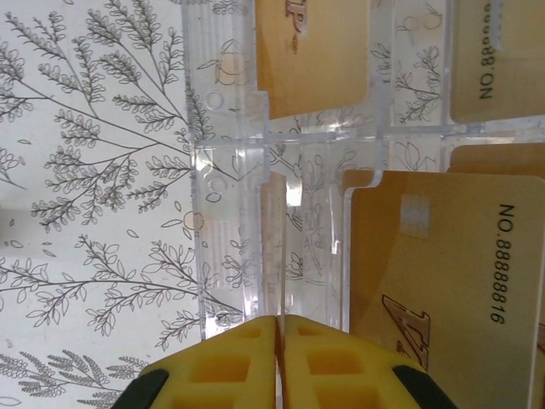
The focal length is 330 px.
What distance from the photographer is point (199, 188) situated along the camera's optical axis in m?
0.147

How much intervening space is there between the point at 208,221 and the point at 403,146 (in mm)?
91

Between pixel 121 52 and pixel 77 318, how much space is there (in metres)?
0.120

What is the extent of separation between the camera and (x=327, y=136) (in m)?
0.143

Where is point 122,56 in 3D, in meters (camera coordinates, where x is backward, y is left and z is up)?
(-0.137, 0.064, 0.061)

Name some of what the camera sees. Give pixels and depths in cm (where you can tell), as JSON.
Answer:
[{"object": "clear plastic tray", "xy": [230, 169]}, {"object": "thin card", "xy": [272, 246], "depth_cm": 15.2}]

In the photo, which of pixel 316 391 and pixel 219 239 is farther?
pixel 219 239

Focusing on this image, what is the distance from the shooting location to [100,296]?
0.495 feet

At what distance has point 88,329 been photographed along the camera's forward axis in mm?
153

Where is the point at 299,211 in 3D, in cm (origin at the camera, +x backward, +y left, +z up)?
(-14.7, -1.1, -0.3)

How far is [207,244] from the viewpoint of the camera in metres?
0.151

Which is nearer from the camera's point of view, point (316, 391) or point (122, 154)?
point (316, 391)

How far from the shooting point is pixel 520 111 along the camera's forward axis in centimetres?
6.9

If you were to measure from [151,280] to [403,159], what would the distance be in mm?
125

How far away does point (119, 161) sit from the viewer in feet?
0.469

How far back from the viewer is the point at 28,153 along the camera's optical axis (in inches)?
5.50

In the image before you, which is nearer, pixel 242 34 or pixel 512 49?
pixel 512 49

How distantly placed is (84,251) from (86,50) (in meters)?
0.086
